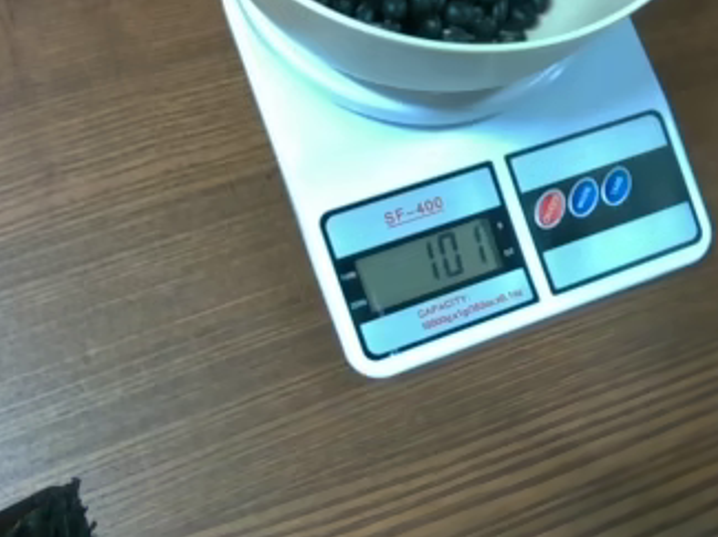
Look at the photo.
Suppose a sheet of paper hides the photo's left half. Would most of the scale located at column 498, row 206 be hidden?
no

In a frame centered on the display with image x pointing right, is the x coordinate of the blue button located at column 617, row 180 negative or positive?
positive

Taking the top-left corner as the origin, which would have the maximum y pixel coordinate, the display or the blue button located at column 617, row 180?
the display

